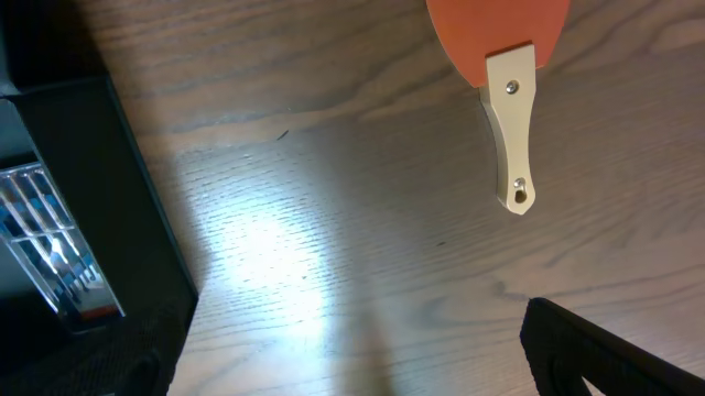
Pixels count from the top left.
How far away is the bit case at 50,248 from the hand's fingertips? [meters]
roughly 0.259 m

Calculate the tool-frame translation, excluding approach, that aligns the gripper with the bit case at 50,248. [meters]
It's 0.210 m to the left and 0.065 m down in the gripper's frame.

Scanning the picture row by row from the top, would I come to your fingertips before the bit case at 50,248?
No.

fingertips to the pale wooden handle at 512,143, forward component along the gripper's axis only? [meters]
That'd be 0.184 m.

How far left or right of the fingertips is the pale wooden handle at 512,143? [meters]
0.119 m to the right, roughly.

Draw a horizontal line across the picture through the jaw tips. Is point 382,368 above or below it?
In the picture, point 382,368 is below the jaw tips.

